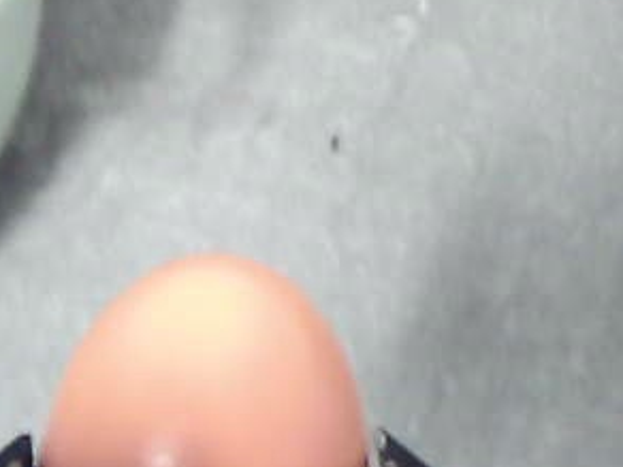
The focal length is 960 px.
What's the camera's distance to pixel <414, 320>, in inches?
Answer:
11.8 inches
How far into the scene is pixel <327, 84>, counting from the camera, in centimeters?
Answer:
32.6 centimeters
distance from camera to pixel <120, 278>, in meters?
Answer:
0.305 meters
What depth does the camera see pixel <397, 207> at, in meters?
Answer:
0.312 meters
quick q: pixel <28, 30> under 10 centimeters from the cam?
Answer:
No
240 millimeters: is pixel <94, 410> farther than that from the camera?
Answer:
No
